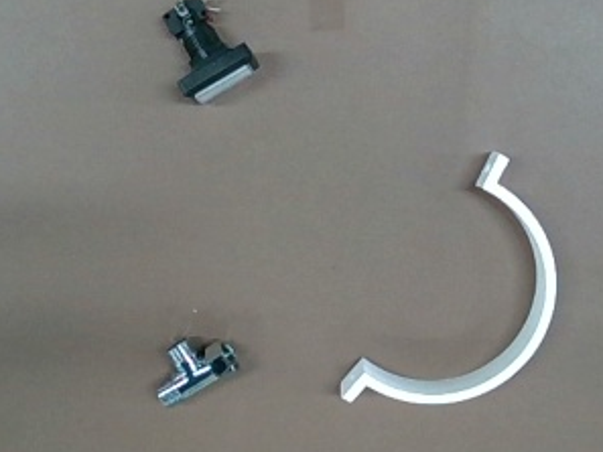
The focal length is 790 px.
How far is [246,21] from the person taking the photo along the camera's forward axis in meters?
0.516

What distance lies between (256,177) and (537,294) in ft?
0.675

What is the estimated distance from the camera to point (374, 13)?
514mm

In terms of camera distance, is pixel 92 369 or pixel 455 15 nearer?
pixel 455 15

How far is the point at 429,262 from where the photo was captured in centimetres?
53.8

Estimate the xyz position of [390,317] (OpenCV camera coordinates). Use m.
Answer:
(0.061, 0.063, 0.544)

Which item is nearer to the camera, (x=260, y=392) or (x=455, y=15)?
(x=455, y=15)

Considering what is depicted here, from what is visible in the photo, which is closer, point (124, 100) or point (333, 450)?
point (124, 100)

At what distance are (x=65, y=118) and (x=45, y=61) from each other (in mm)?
40

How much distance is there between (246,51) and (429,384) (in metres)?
0.257

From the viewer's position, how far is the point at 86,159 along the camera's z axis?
20.90 inches

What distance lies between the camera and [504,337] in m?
0.545

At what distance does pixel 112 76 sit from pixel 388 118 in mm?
187

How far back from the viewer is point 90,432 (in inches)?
22.04

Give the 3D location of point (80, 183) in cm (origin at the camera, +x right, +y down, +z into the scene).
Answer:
(-15.1, -2.9, 53.3)

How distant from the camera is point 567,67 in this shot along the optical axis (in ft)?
1.698

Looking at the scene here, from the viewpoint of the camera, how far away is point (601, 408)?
1.811ft

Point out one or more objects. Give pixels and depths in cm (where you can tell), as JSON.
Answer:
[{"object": "flat pale cap", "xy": [208, 59], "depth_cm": 49.5}, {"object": "white plastic half-ring", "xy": [545, 286]}, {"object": "small silver metal fitting", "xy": [195, 369], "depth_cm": 53.6}]
